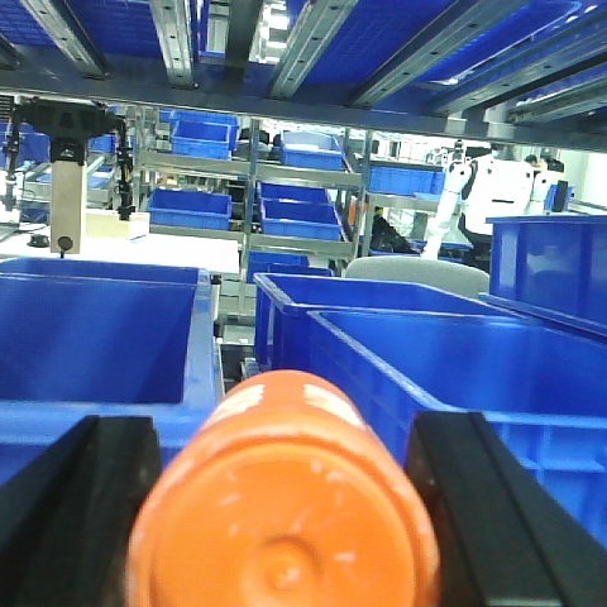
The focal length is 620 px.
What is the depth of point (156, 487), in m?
0.094
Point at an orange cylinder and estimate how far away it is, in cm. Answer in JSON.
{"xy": [285, 508], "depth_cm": 8.8}
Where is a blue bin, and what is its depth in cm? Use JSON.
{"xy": [583, 388], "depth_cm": 70.0}
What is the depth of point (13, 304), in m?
0.686
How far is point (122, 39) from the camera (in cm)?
92.1
